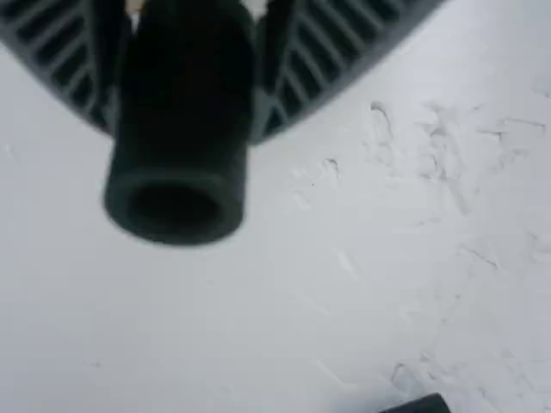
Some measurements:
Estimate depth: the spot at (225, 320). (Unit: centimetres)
23.8 cm
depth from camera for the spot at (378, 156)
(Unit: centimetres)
24.0 cm
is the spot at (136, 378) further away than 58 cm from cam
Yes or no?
No
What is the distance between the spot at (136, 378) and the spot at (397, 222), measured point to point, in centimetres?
18.5 cm
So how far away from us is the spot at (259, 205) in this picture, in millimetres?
240 mm
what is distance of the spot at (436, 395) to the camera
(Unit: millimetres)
236 mm
